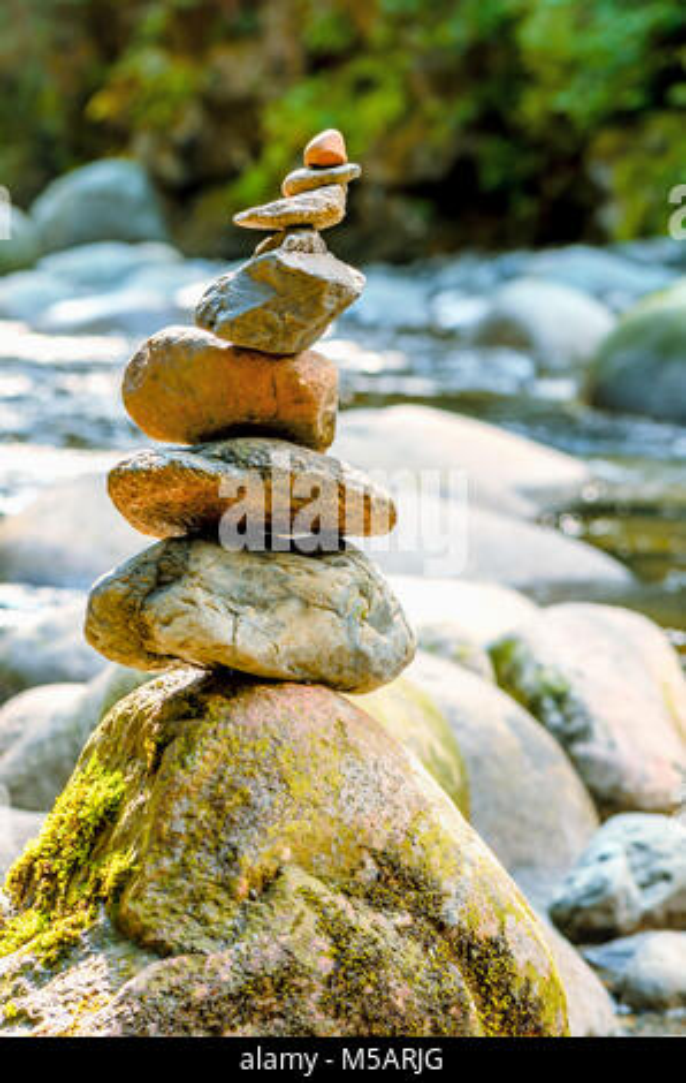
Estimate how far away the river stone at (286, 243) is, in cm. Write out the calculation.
Opposite edges: (255, 247), (326, 244)
Physical size ≈ 13.8 cm
Apparent size = √((326 - 255)² + (247 - 244)²) = 71 px
Focal length ≈ 1200 px
Depth = focal length · physical size / apparent size = 1200 · 13.8 / 71 = 233.2 cm
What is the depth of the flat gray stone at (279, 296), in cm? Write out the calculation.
Opposite edges: (199, 302), (355, 302)
Physical size ≈ 29.9 cm
Apparent size = 355 - 199 = 156 px
Depth = focal length · physical size / apparent size = 1200 · 29.9 / 156 = 230.0 cm
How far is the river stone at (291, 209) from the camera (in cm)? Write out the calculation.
Opposite edges: (234, 223), (347, 193)
Physical size ≈ 22.8 cm
Apparent size = √((347 - 234)² + (223 - 193)²) = 117 px
Depth = focal length · physical size / apparent size = 1200 · 22.8 / 117 = 233.8 cm
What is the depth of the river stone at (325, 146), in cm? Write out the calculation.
Opposite edges: (302, 154), (347, 154)
Physical size ≈ 8.9 cm
Apparent size = 347 - 302 = 45 px
Depth = focal length · physical size / apparent size = 1200 · 8.9 / 45 = 237.3 cm
